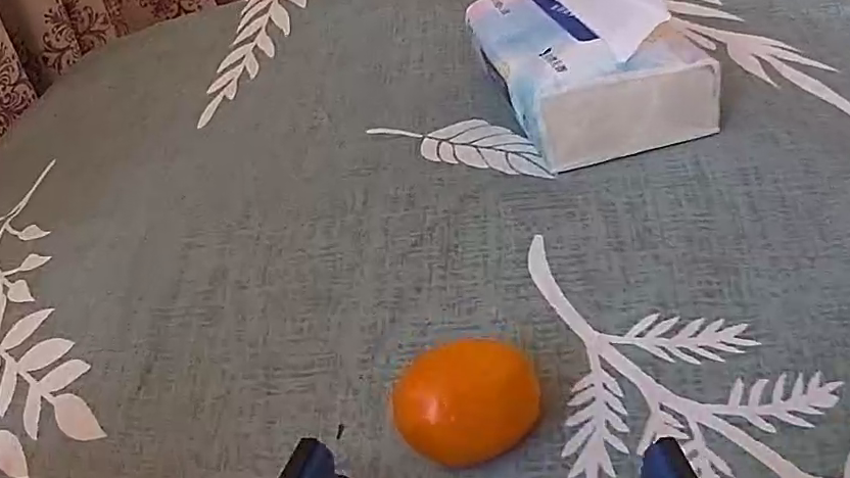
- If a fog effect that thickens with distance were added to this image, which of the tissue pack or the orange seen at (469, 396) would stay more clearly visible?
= the orange
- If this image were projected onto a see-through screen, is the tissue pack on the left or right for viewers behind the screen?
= left
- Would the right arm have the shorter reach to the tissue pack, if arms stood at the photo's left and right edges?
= yes
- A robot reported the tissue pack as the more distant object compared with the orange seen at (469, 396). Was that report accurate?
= yes
